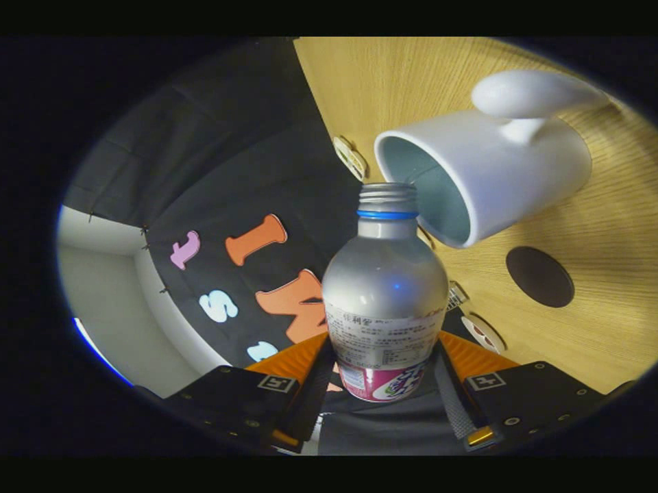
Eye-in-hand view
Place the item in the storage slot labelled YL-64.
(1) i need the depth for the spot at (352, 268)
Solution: roughly 9.8 centimeters
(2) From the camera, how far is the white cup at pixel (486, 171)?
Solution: roughly 7.4 centimeters
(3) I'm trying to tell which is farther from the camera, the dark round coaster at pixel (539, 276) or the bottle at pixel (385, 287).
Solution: the dark round coaster
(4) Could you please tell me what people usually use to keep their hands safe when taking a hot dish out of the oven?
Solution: Oven gloves
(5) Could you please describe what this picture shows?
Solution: A gripper holds an open silver bottle near a white mug on a wooden surface, with colourful letters on a dark background to the side.
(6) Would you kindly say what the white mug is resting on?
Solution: The white mug is on a light wooden surface.
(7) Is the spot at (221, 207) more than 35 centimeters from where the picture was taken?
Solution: yep
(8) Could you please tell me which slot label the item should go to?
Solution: YL-64
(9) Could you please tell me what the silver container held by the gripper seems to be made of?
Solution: It seems to be made of metal, probably aluminium.
